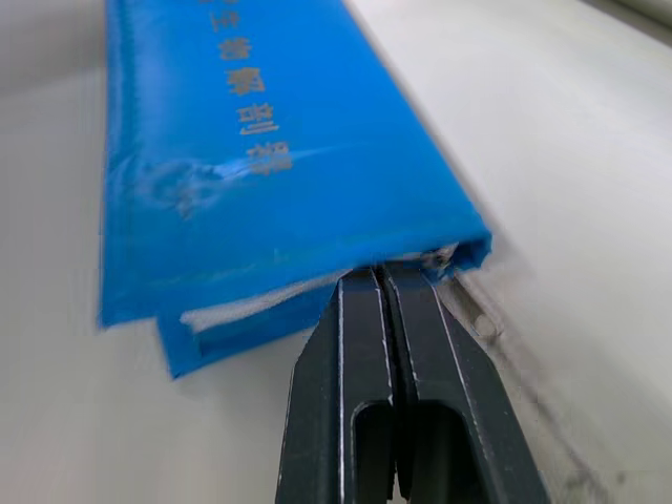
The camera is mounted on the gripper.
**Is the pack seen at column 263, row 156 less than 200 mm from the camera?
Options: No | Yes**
Yes

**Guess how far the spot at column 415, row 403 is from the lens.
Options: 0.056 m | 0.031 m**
0.056 m

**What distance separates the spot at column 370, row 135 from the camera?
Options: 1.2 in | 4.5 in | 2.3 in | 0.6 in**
4.5 in

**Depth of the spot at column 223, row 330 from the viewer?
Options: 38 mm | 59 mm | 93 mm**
93 mm

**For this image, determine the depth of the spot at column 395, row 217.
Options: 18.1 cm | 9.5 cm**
9.5 cm

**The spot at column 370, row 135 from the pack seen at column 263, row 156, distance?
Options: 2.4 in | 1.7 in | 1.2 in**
1.2 in

